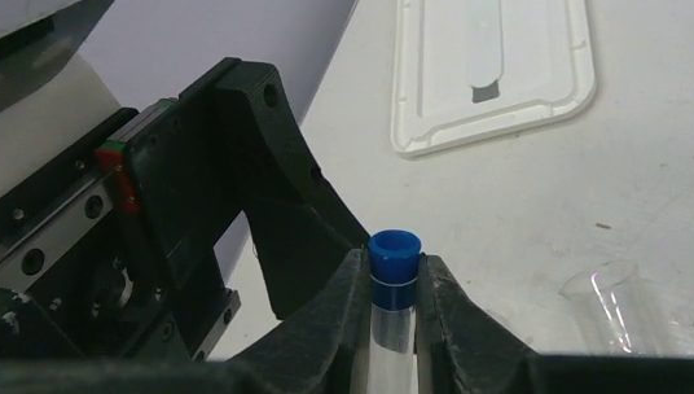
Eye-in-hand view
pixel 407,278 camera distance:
13 cm.
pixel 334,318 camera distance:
10 cm.
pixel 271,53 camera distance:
74 cm.
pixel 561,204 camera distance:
47 cm.
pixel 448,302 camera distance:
10 cm.
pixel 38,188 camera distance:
15 cm.
